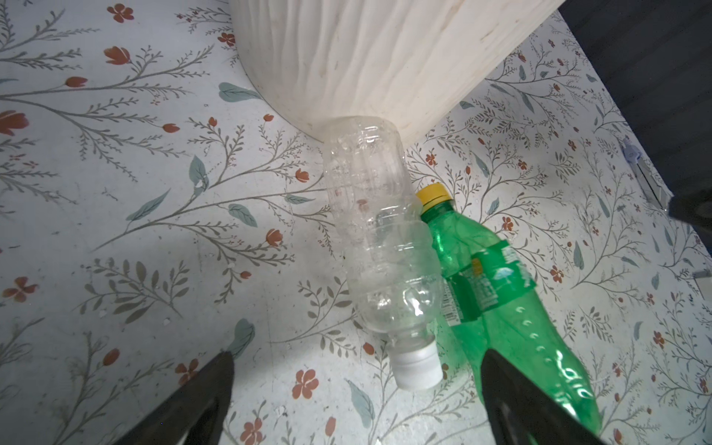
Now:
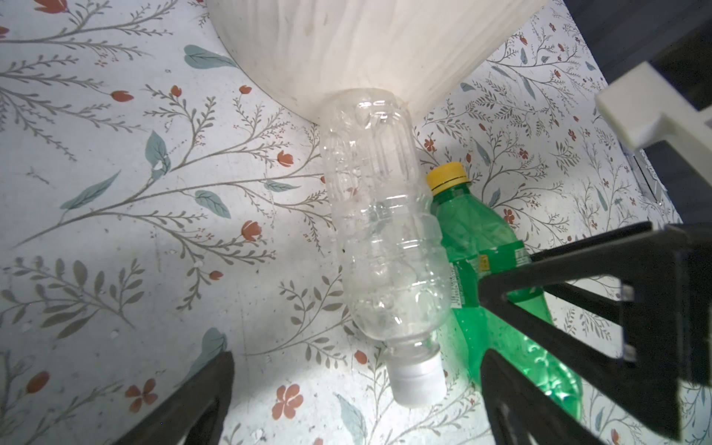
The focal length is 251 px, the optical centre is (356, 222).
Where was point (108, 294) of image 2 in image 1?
[162, 289]
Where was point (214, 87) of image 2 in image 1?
[243, 117]
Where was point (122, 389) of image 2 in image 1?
[172, 366]
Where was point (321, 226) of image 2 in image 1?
[333, 233]
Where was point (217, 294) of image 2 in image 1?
[246, 290]
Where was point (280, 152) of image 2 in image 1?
[298, 170]
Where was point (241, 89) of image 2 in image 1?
[265, 117]
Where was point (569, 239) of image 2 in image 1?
[568, 245]
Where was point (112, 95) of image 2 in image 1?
[164, 127]
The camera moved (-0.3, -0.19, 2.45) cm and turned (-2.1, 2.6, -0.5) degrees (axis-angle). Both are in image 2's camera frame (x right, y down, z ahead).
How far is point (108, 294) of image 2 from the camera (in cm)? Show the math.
In image 1: (162, 289)
Lens distortion: small
With the camera's turn undone = (162, 289) rotated by (2.1, -2.6, 0.5) degrees = (144, 280)
Disparity in x = 144 − 108 = 36 px
Pixels from centre = 144 − 356 = -212 px
Depth = (focal length × move right − pixels from centre × move ahead) ÷ disparity = (251 × (-0.3) − (-212) × 2.45) ÷ 36 = (-75.3 − (-519.4)) ÷ 36 = 444.1 ÷ 36 = 12.3 cm
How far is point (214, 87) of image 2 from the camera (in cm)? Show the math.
In image 1: (243, 117)
Lens distortion: small, but non-square pixels can throw off triangulation
Estimated depth ≈ 17.0 cm
